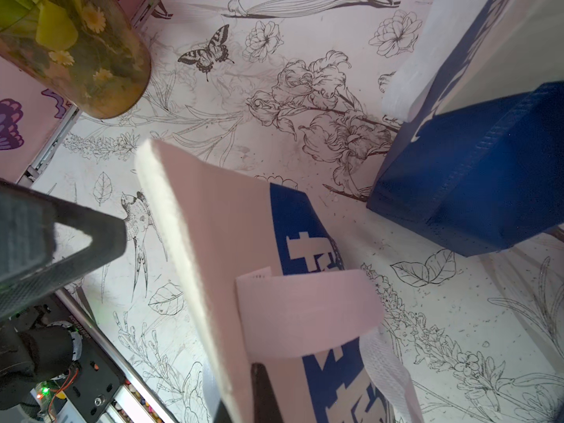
| planar TCP move to the bag located at (505, 157) | 165 mm right, 51 mm up |
| the bag located at (505, 157) depth (from camera) | 170 mm |
